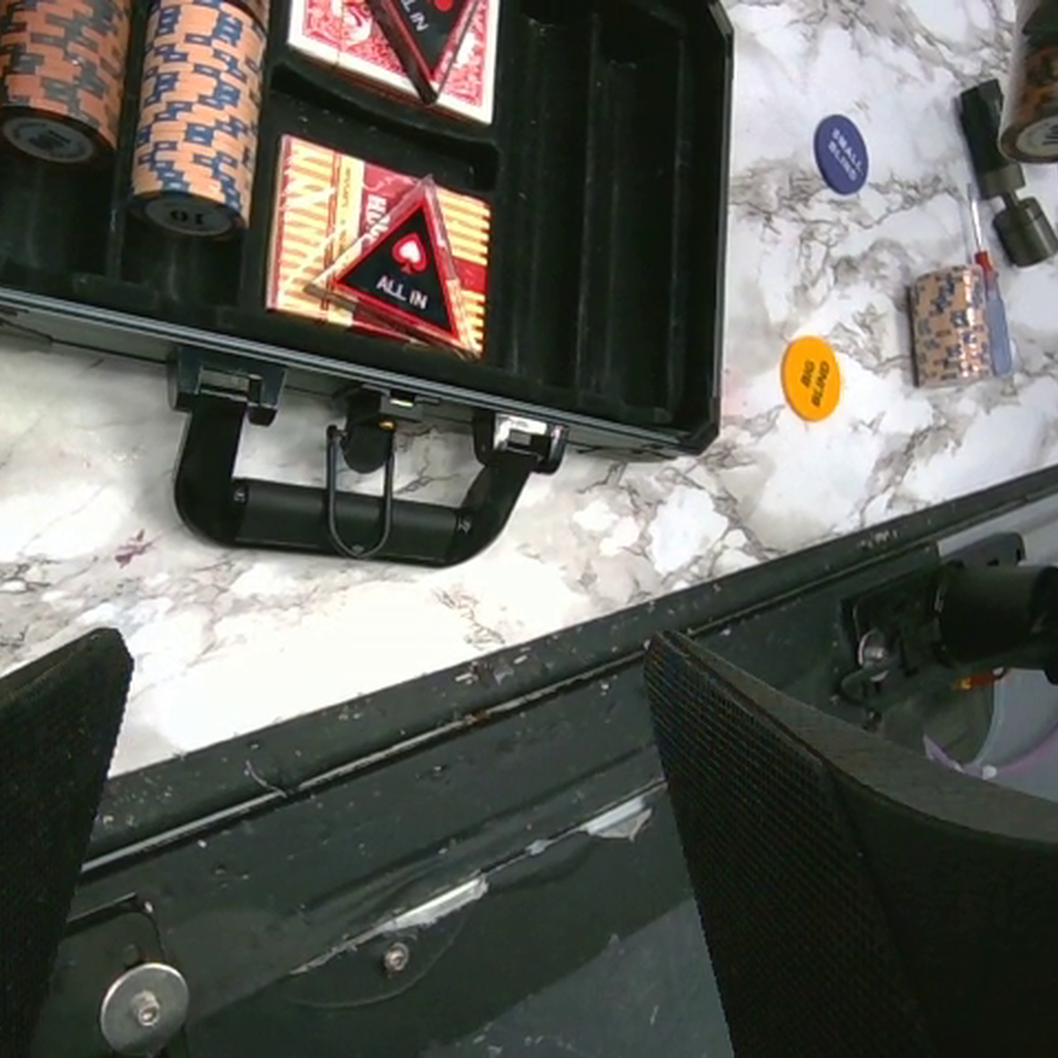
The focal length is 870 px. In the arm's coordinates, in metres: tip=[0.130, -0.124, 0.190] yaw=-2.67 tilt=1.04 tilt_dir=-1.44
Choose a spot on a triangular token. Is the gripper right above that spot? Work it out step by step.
Triangular token: at (424, 31)
Going straight down, the gripper lands at: (150, 624)
Error right in the picture ≈ 0.090 m
Error up in the picture ≈ 0.230 m
Picture right, in the arm's axes = (cos(yaw), sin(yaw)) = (cos(-2.67), sin(-2.67)) = (-0.891, -0.454)
Picture up, in the arm's axes = (-sin(yaw), cos(yaw)) = (0.454, -0.891)
Move = error right × picture right + error up × picture up = 0.090 × (-0.891, -0.454) + 0.230 × (0.454, -0.891) = (0.024, -0.246) m
New position = tip + move = (0.130, -0.124) + (0.024, -0.246) = (0.154, -0.370) m
Distance to move = √(0.024² + (-0.246)²) = 0.247 m
Lined up (within 0.02 m)? 0.247 ≥ 0.02, so no
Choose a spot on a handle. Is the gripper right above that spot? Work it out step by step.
Handle: at (236, 512)
Going straight down, the gripper lands at: (150, 624)
Error right in the picture ≈ 0.024 m
Error up in the picture ≈ 0.039 m
Picture right, in the arm's axes = (cos(yaw), sin(yaw)) = (cos(-2.67), sin(-2.67)) = (-0.891, -0.454)
Picture up, in the arm's axes = (-sin(yaw), cos(yaw)) = (0.454, -0.891)
Move = error right × picture right + error up × picture up = 0.024 × (-0.891, -0.454) + 0.039 × (0.454, -0.891) = (-0.004, -0.046) m
New position = tip + move = (0.130, -0.124) + (-0.004, -0.046) = (0.126, -0.170) m
Distance to move = √((-0.004)² + (-0.046)²) = 0.046 m
Lined up (within 0.02 m)? 0.046 ≥ 0.02, so no
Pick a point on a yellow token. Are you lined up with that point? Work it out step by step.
Yellow token: at (810, 364)
Going straight down, the gripper lands at: (150, 624)
Error right in the picture ≈ 0.367 m
Error up in the picture ≈ 0.144 m
Picture right, in the arm's axes = (cos(yaw), sin(yaw)) = (cos(-2.67), sin(-2.67)) = (-0.891, -0.454)
Picture up, in the arm's axes = (-sin(yaw), cos(yaw)) = (0.454, -0.891)
Move = error right × picture right + error up × picture up = 0.367 × (-0.891, -0.454) + 0.144 × (0.454, -0.891) = (-0.262, -0.295) m
New position = tip + move = (0.130, -0.124) + (-0.262, -0.295) = (-0.132, -0.419) m
Distance to move = √((-0.262)² + (-0.295)²) = 0.395 m
Lined up (within 0.02 m)? 0.395 ≥ 0.02, so no
